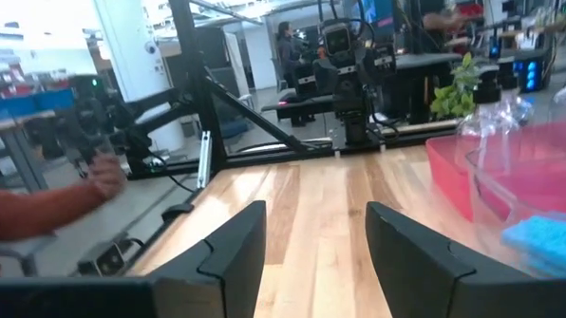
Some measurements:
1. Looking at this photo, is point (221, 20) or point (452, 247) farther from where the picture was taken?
Point (221, 20) is more distant.
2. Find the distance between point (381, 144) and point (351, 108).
I get 3.9 inches.
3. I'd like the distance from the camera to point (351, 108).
That's 24.9 inches.
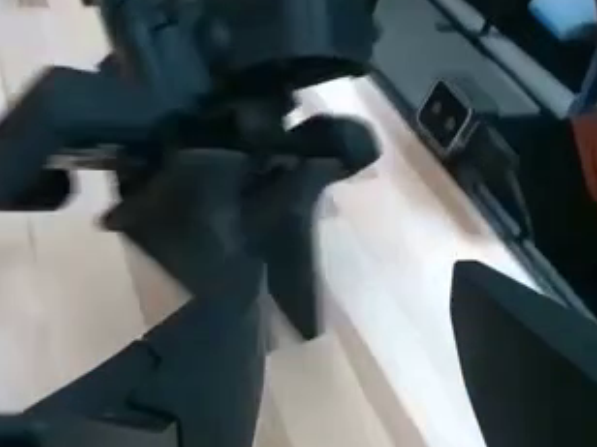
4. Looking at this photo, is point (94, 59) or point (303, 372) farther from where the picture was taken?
Point (94, 59) is more distant.
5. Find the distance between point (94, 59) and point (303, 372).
I get 10.9 inches.
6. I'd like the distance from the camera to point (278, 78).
That's 9.1 inches.
